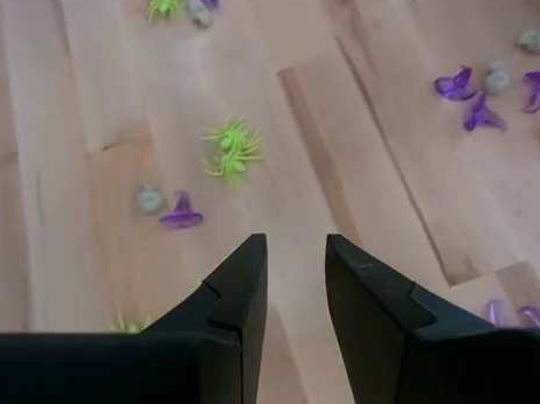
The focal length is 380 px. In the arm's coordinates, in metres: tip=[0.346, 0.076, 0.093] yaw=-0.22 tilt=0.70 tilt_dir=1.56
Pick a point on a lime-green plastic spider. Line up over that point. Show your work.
Lime-green plastic spider: pixel (167, 8)
Where the gripper would land: (319, 283)
Gap right in the picture ≈ -0.098 m
Gap up in the picture ≈ 0.187 m
Picture right, in the arm's axes = (cos(yaw), sin(yaw)) = (cos(-0.22), sin(-0.22)) = (0.976, -0.218)
Picture up, in the arm's axes = (-sin(yaw), cos(yaw)) = (0.218, 0.976)
Move = gap right × picture right + gap up × picture up = -0.098 × (0.976, -0.218) + 0.187 × (0.218, 0.976) = (-0.055, 0.204) m
New position = tip + move = (0.346, 0.076) + (-0.055, 0.204) = (0.291, 0.280) m
Distance to move = √((-0.055)² + 0.204²) = 0.211 m
Lined up to begin with (within 0.02 m)? 0.211 ≥ 0.02, so no
